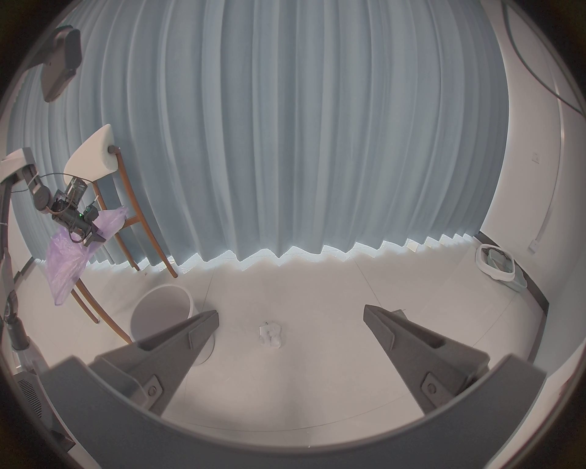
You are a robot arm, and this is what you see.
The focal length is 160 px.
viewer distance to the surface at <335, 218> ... 794 mm
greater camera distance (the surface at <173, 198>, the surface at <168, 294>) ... The surface at <173, 198>
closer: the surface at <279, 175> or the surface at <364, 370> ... The surface at <364, 370>
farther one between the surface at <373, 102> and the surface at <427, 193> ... The surface at <427, 193>
